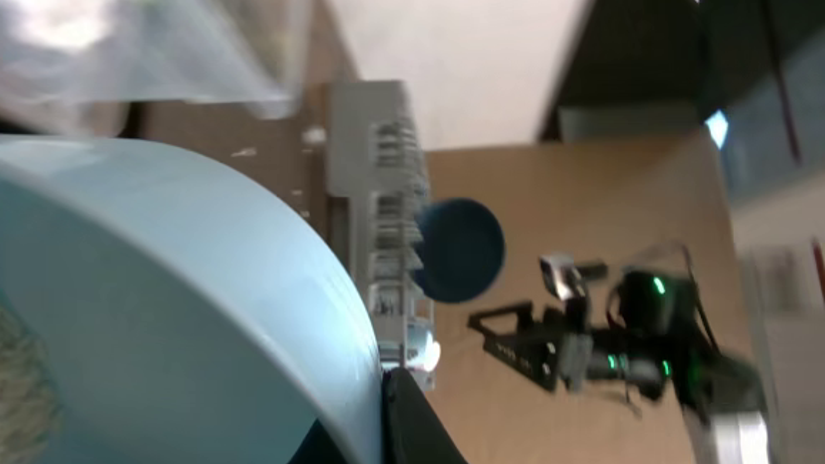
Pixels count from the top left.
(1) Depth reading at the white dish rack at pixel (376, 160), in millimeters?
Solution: Approx. 606 mm.
